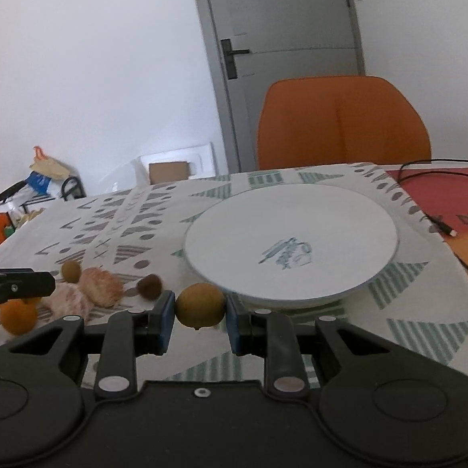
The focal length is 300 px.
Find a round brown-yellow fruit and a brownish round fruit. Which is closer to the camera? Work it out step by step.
Round brown-yellow fruit: at (201, 302), depth: about 12.3 cm
Brownish round fruit: at (150, 288), depth: about 27.1 cm
Comparison: 12.3 < 27.1
Closer: round brown-yellow fruit
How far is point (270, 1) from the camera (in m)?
1.248
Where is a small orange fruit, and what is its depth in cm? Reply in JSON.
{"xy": [19, 316], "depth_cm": 24.7}
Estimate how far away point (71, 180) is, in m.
1.815
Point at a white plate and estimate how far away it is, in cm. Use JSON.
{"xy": [288, 244], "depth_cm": 30.3}
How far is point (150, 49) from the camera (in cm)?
147.2
